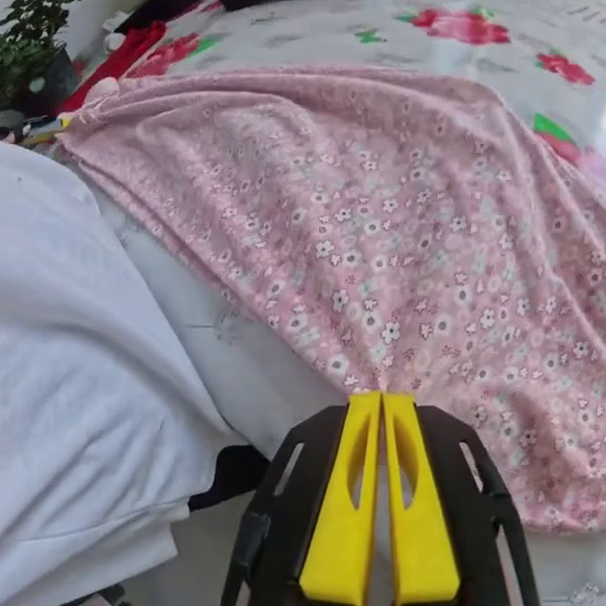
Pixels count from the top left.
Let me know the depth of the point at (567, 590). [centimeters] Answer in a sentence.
The camera's distance to the point at (567, 590) comes out to 9.8 centimeters.
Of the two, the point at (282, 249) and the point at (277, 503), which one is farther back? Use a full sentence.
Comparing how far the point at (282, 249) and the point at (277, 503) are from the camera, the farther is the point at (282, 249).
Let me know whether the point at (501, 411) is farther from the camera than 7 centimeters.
Yes.
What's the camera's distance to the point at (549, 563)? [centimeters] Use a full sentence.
In this image, the depth of the point at (549, 563) is roughly 11.4 centimeters.
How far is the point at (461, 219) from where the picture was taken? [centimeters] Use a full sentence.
The range from the camera to the point at (461, 219) is 21.3 centimeters.
